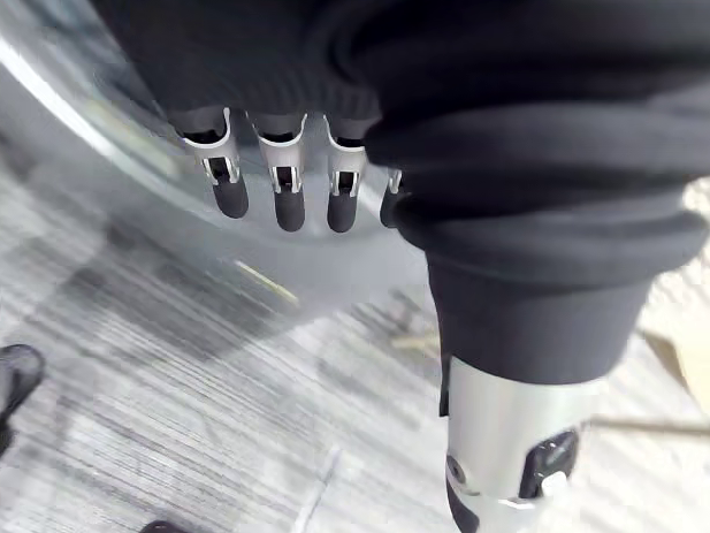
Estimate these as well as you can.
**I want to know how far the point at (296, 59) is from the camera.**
6.1 cm

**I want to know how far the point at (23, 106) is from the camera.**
38.9 cm

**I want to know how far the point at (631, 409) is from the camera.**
83.3 cm

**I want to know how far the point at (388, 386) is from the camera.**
62.0 cm

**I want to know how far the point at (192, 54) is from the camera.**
6.8 cm

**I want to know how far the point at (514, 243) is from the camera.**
5.0 cm

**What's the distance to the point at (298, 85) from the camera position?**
6.8 cm

